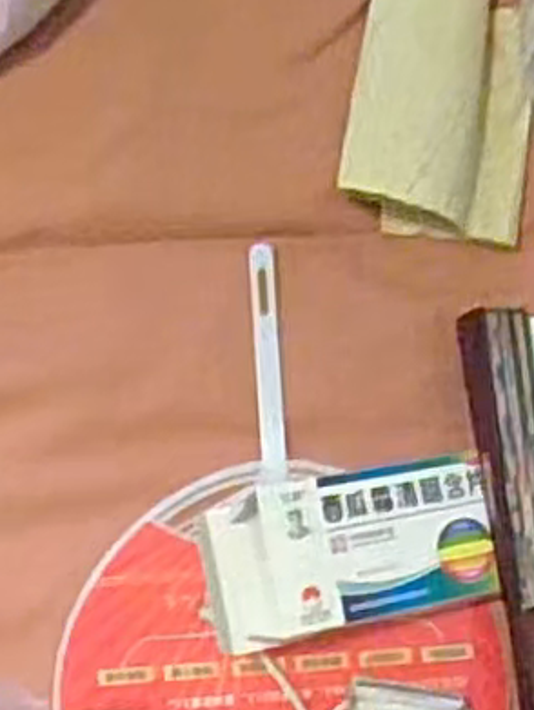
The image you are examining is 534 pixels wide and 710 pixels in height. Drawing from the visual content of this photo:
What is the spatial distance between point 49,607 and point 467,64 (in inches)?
14.24

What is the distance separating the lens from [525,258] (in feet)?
2.156

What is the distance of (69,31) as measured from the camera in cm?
68.5

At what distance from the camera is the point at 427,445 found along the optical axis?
628 millimetres

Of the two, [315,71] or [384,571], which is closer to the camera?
[384,571]

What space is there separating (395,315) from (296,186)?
8.8cm

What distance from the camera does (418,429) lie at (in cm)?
63.2

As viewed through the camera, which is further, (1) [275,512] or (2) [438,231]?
(2) [438,231]

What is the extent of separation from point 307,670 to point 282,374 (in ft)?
0.516

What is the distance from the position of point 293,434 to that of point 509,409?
0.379 feet

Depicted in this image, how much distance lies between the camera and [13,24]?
66.1 cm

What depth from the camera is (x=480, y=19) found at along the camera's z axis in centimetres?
65.8

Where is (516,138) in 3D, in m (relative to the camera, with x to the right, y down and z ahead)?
(0.139, -0.119, 0.671)

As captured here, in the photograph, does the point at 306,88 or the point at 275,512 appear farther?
the point at 306,88

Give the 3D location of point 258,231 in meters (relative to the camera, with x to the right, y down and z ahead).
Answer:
(-0.004, -0.066, 0.666)

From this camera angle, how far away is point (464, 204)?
646 millimetres

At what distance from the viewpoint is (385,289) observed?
658 mm

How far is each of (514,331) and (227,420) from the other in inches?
6.31

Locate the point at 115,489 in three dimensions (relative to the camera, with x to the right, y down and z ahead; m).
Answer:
(-0.081, 0.073, 0.643)

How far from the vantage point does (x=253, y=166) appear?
673 millimetres

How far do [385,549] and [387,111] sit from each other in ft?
0.748
